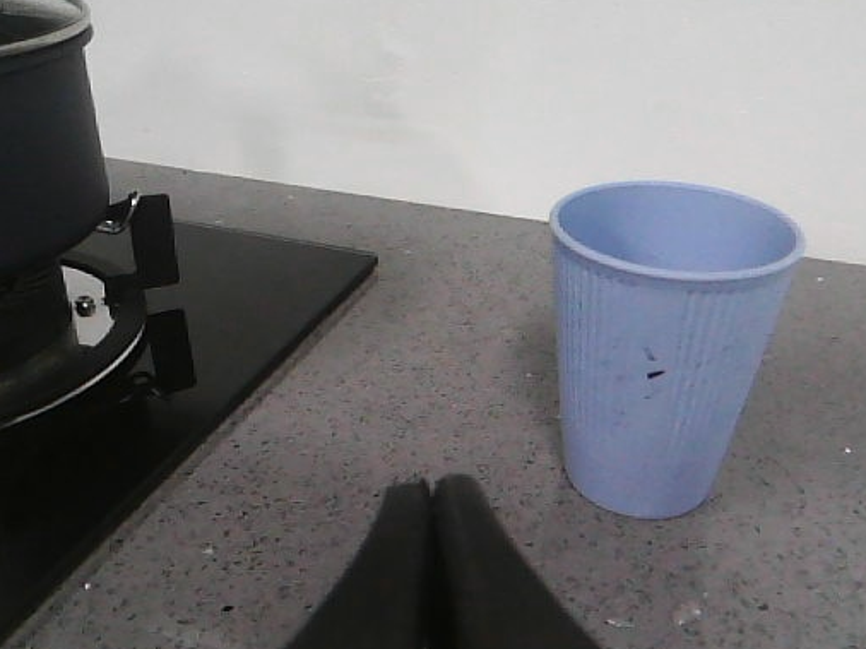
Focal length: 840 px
<question>The pale blue ribbed cup at (642, 442) — how long is it?</question>
<answer>roughly 0.121 metres</answer>
<question>Tell me the distance from the camera to the pale blue ribbed cup at (642, 442).</question>
<answer>roughly 0.287 metres</answer>
<question>Would you mind estimating how wide the pale blue ribbed cup at (642, 442) is?</question>
<answer>roughly 0.068 metres</answer>
